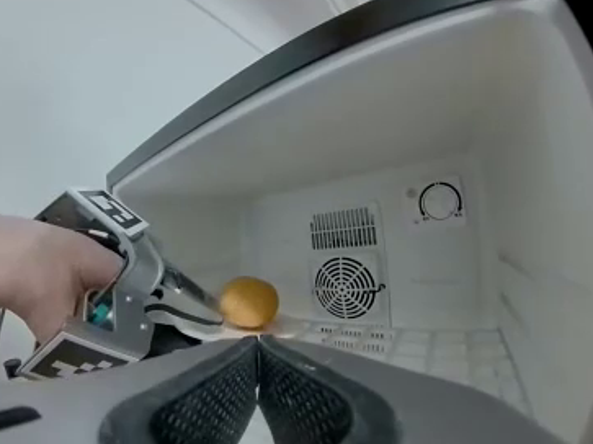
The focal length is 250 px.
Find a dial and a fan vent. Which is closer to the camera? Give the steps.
Dial: pixel (441, 203), depth ≈ 22.4 cm
Fan vent: pixel (345, 284), depth ≈ 28.4 cm
Comparison: 22.4 < 28.4
Answer: dial
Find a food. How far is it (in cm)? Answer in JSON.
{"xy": [249, 304], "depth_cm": 24.8}
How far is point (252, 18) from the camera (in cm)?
112.9
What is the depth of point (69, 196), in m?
0.154
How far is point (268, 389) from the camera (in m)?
0.089
